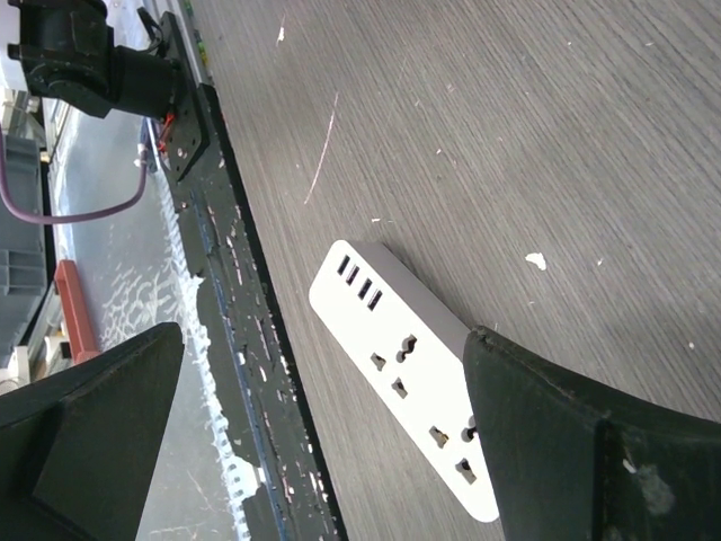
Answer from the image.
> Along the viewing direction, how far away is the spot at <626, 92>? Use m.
Close to 0.205 meters.
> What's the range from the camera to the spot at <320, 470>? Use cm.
It's about 33.2 centimeters away.
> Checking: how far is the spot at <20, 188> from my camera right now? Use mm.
About 974 millimeters from the camera.
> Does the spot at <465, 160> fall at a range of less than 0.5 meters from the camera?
yes
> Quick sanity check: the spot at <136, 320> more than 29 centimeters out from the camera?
yes
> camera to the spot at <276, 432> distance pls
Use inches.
It's roughly 14.4 inches from the lens.
